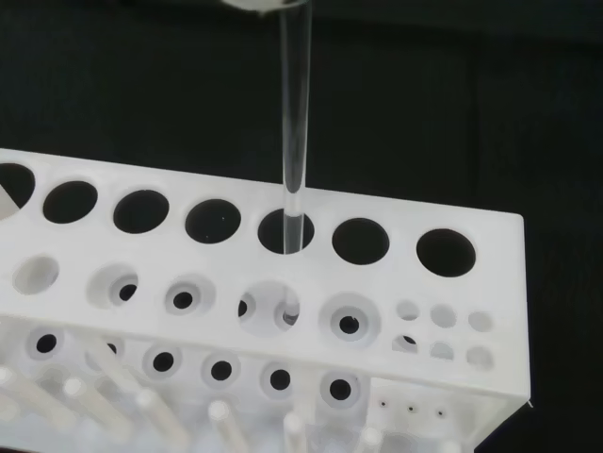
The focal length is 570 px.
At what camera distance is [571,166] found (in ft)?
1.122

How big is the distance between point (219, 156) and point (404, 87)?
130 mm

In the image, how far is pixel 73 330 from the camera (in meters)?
0.204

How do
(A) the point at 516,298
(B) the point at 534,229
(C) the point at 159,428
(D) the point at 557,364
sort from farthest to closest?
(B) the point at 534,229
(D) the point at 557,364
(C) the point at 159,428
(A) the point at 516,298

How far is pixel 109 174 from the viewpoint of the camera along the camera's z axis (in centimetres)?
23.3

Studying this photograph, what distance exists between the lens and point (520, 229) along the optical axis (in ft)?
0.708

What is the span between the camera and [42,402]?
234 mm

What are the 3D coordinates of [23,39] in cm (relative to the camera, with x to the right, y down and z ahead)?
(-19.6, -13.1, 40.5)

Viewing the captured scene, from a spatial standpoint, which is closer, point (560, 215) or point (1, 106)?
point (560, 215)

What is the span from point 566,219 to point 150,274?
232mm

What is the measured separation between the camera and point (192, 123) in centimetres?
36.3

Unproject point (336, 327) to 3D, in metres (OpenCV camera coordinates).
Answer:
(0.016, 0.050, 0.285)

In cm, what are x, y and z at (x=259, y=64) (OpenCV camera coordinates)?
(-3.0, -11.0, 39.0)

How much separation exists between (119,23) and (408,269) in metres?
0.311

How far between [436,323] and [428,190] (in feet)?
0.484

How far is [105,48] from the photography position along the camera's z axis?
0.399 meters

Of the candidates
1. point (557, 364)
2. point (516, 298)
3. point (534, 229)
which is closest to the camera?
point (516, 298)

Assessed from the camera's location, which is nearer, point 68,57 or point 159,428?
point 159,428

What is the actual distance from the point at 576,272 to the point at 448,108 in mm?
128

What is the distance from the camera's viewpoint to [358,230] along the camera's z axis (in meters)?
0.305

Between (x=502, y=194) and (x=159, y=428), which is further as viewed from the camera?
(x=502, y=194)

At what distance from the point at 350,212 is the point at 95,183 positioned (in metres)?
0.102

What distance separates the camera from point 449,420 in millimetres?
240
